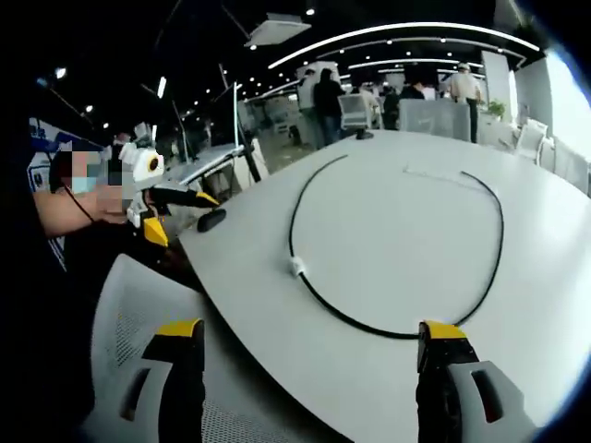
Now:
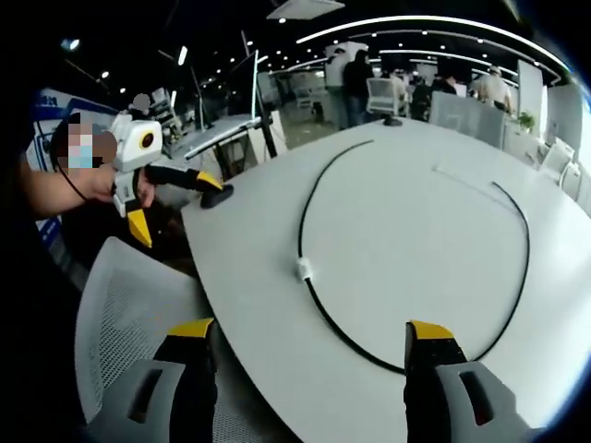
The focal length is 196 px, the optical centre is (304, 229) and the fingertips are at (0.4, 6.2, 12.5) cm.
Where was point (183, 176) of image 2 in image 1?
[184, 195]
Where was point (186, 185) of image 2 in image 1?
[187, 203]
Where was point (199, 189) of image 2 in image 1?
[199, 206]
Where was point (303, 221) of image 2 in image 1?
[292, 228]
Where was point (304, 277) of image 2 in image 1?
[297, 272]
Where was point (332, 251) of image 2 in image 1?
[321, 248]
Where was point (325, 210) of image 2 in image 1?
[310, 217]
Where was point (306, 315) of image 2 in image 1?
[304, 304]
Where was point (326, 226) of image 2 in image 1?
[313, 229]
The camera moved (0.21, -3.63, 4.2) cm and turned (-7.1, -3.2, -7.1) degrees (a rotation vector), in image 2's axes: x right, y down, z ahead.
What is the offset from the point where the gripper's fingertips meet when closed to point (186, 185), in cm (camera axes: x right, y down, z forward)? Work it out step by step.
Match in image 1: (187, 203)
Lens distortion: too large to triangulate
Depth by eye ~ 25.8 cm
Right of the camera ~ -18.3 cm
Down from the camera ~ -6.9 cm
Offset = (right, down, depth) - fingertips = (-18.3, -6.9, 25.8) - (0.4, 6.2, 12.5) = (-18.7, -13.1, 13.3) cm
If I closed now, would that point be between the fingertips? no
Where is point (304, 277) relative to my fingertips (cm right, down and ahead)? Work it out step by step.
Match in image 1: (297, 272)
Lens distortion: small
With the camera's turn undone = (297, 272) rotated by (7.1, 3.2, 7.1) degrees = (304, 247)
Shift in y = 247 - 277 = -30 px
Pixels from centre = 247 - 229 = 18 px
Depth = (focal length * move down - pixels from centre * move ahead) / shift = (196 * (-3.63) - 18 * 4.2) / (-30) = (-711.48 - 75.6) / (-30) = -787.08 / (-30) = 26.2 cm
Right of the camera = (x - centre x) * depth / focal length = (304 - 304) * 26.2 / 196 = 0.0 cm
Down from the camera = (y - centre y) * depth / focal length = (277 - 229) * 26.2 / 196 = 6.4 cm
Offset = (right, down, depth) - fingertips = (0.0, 6.4, 26.2) - (0.4, 6.2, 12.5) = (-0.4, 0.2, 13.7) cm
If I closed now, would that point be between the fingertips? no
